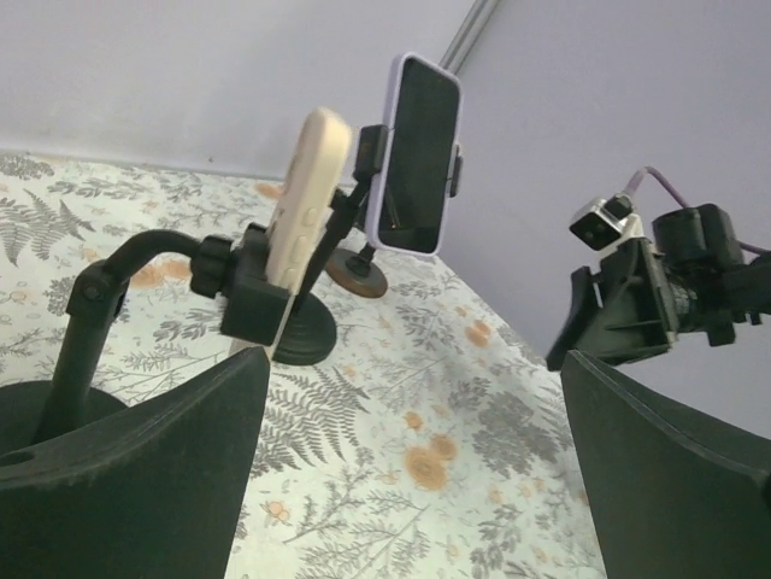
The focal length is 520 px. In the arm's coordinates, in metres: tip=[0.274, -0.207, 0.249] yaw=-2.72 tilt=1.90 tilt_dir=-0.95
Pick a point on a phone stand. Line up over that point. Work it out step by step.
Phone stand: pixel (19, 415)
Going straight down, the gripper lands: below the picture
Error right in the picture ~ -0.141 m
Error up in the picture ~ 0.108 m
Picture right, in the arm's axes = (cos(yaw), sin(yaw)) = (cos(-2.72), sin(-2.72)) = (-0.912, -0.409)
Picture up, in the arm's axes = (-sin(yaw), cos(yaw)) = (0.409, -0.912)
Move = error right * picture right + error up * picture up = -0.141 * (-0.912, -0.409) + 0.108 * (0.409, -0.912) = (0.173, -0.041) m
Goal = tip + move = (0.274, -0.207) + (0.173, -0.041) = (0.447, -0.248) m
Length of the move = sqrt(0.173**2 + (-0.041)**2) = 0.178 m
Already lined up (within 0.02 m)? 0.178 >= 0.02, so no
